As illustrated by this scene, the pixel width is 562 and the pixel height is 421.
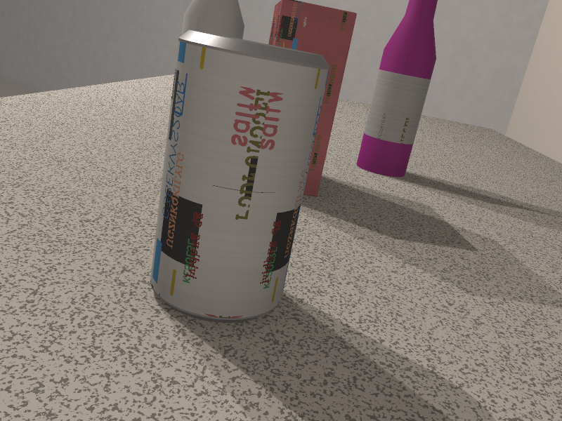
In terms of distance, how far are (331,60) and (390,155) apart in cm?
19.9

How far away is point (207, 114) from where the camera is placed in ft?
0.658

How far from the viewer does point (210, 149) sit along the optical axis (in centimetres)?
20.4

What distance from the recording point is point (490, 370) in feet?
0.776

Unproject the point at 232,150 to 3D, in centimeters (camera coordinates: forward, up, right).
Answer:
(20.2, 2.4, -1.9)

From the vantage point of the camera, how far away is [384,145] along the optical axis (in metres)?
0.588

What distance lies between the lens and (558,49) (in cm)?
124.5

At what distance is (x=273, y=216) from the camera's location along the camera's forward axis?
21.8 centimetres

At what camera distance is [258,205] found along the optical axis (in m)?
0.212

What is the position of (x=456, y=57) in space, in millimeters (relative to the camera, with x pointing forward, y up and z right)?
(2721, 818, 934)

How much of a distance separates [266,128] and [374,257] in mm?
171

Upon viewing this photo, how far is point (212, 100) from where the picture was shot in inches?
7.81

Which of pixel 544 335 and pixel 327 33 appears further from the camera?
pixel 327 33

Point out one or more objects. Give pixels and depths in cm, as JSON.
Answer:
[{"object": "can", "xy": [234, 174], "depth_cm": 20.6}]

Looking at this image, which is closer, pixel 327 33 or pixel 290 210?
pixel 290 210

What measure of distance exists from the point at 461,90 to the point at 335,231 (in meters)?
2.621

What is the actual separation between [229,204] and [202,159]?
21 mm

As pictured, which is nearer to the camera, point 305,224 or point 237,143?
point 237,143
